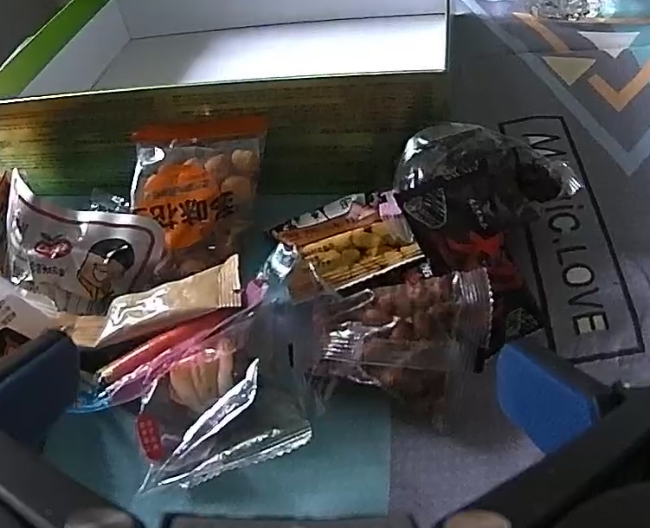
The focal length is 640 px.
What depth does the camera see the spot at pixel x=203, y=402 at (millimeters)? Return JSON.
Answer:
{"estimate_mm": 227}
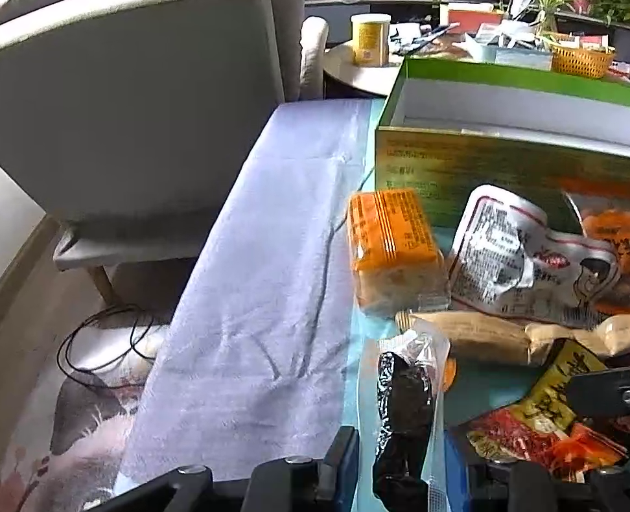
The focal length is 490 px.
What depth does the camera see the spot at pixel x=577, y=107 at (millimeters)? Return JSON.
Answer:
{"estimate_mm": 430}
